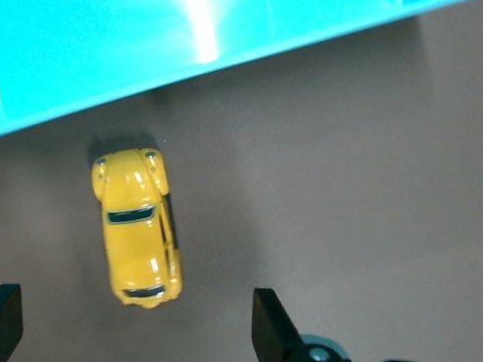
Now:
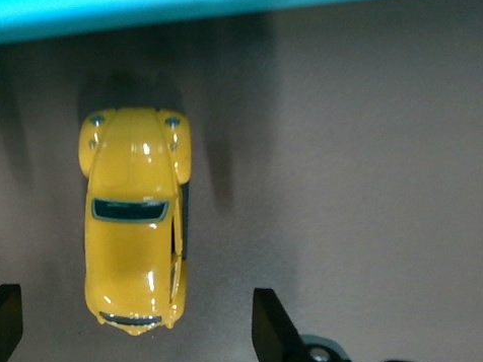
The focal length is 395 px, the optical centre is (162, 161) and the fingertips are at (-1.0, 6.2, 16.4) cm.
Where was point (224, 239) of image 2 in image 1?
[204, 229]
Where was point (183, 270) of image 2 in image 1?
[175, 254]
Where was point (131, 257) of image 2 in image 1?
[137, 247]
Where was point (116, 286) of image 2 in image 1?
[130, 270]
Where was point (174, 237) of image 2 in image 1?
[163, 229]
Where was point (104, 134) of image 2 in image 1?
[107, 170]
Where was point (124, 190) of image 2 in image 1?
[125, 203]
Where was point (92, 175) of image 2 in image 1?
[104, 198]
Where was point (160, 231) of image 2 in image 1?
[153, 226]
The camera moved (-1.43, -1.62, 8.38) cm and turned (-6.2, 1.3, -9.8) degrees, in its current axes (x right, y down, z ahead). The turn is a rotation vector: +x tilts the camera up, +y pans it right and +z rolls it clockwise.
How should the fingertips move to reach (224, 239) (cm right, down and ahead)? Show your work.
Same point in image 1: (204, 229)
Lens distortion: small
Without the rotation = (204, 229) rotated by (6.2, -1.3, 9.8) degrees = (186, 191)
Shift in y = 191 − 239 = -48 px
Pixels from centre = 191 − 161 = 30 px
Depth = (focal length × move down − pixels from centre × move ahead) ÷ shift = (395 × (-1.62) − 30 × 8.38) ÷ (-48) = (-639.9 − 251.4) ÷ (-48) = -891.3 ÷ (-48) = 18.6 cm
Right of the camera = (x − centre x) × depth ÷ focal length = (224 − 162) × 18.6 ÷ 395 = 2.9 cm
Down from the camera = (y − centre y) × depth ÷ focal length = (239 − 161) × 18.6 ÷ 395 = 3.7 cm
From the fingertips = (right, down, depth) − fingertips = (2.9, 3.7, 18.6) − (-1.0, 6.2, 16.4) = (3.9, -2.5, 2.2) cm
Between the fingers? no
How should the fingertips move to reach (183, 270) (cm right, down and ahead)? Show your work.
Same point in image 1: (175, 254)
Lens distortion: small
Without the rotation = (175, 254) rotated by (6.2, -1.3, 9.8) degrees = (154, 210)
Shift in y = 210 − 270 = -60 px
Pixels from centre = 210 − 161 = 49 px
Depth = (focal length × move down − pixels from centre × move ahead) ÷ shift = (395 × (-1.62) − 49 × 8.38) ÷ (-60) = (-639.9 − 410.62) ÷ (-60) = -1050.52 ÷ (-60) = 17.5 cm
Right of the camera = (x − centre x) × depth ÷ focal length = (183 − 162) × 17.5 ÷ 395 = 0.9 cm
Down from the camera = (y − centre y) × depth ÷ focal length = (270 − 161) × 17.5 ÷ 395 = 4.8 cm
From the fingertips = (right, down, depth) − fingertips = (0.9, 4.8, 17.5) − (-1.0, 6.2, 16.4) = (1.9, -1.4, 1.1) cm
Between the fingers? maybe
